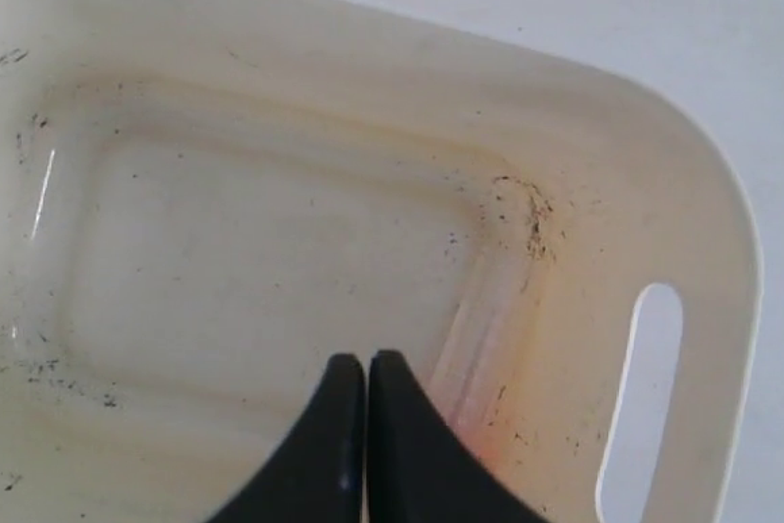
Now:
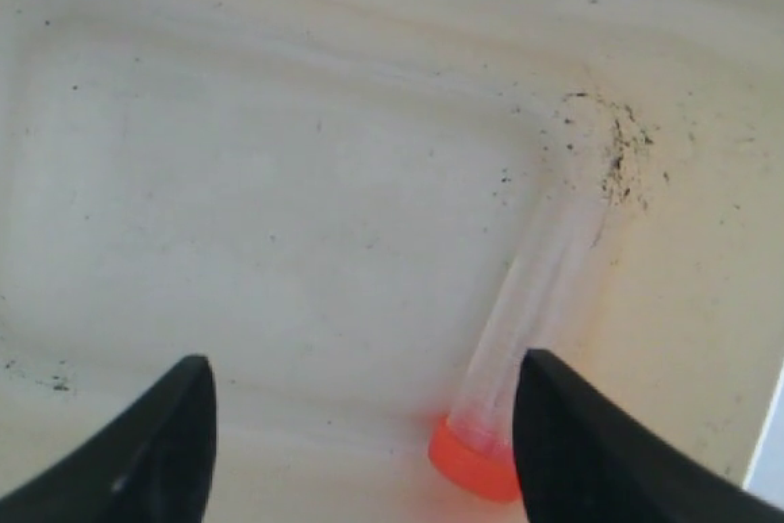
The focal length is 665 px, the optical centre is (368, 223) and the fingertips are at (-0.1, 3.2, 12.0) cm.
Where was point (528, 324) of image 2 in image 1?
[474, 351]
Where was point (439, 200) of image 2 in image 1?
[404, 257]
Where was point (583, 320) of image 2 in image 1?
[516, 347]
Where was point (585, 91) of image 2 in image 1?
[507, 175]
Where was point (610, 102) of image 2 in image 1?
[523, 182]
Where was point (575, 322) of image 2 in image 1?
[509, 348]
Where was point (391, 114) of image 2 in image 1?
[366, 193]
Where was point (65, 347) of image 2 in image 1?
[116, 372]
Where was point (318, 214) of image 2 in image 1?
[311, 267]
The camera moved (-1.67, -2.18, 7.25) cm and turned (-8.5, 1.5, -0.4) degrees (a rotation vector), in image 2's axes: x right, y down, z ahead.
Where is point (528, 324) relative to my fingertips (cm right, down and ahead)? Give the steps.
Same point in image 1: (474, 351)
Lens distortion: small
Without the rotation = (474, 351) rotated by (8.5, -1.5, 0.4) degrees = (454, 251)
Parallax in x = 454 − 528 = -74 px
Pixels from centre = 454 − 368 = 86 px
Depth = (focal length × move right − pixels from centre × move ahead) / parallax = (665 × (-1.67) − 86 × 7.25) / (-74) = (-1110.55 − 623.5) / (-74) = -1734.05 / (-74) = 23.4 cm
Right of the camera = (x − centre x) × depth / focal length = (528 − 368) × 23.4 / 665 = 5.6 cm
Down from the camera = (y − centre y) × depth / focal length = (324 − 223) × 23.4 / 665 = 3.6 cm
Offset = (right, down, depth) − fingertips = (5.6, 3.6, 23.4) − (-0.1, 3.2, 12.0) = (5.7, 0.4, 11.4) cm
Between the fingers? no
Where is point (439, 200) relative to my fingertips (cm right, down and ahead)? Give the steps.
Same point in image 1: (404, 257)
Lens distortion: small
Without the rotation = (404, 257) rotated by (8.5, -1.5, 0.4) degrees = (387, 158)
Parallax in x = 387 − 439 = -52 px
Pixels from centre = 387 − 368 = 19 px
Depth = (focal length × move right − pixels from centre × move ahead) / parallax = (665 × (-1.67) − 19 × 7.25) / (-52) = (-1110.55 − 137.75) / (-52) = -1248.3 / (-52) = 24.0 cm
Right of the camera = (x − centre x) × depth / focal length = (439 − 368) × 24.0 / 665 = 2.6 cm
Down from the camera = (y − centre y) × depth / focal length = (200 − 223) × 24.0 / 665 = -0.8 cm
Offset = (right, down, depth) − fingertips = (2.6, -0.8, 24.0) − (-0.1, 3.2, 12.0) = (2.7, -4.0, 12.0) cm
Between the fingers? no
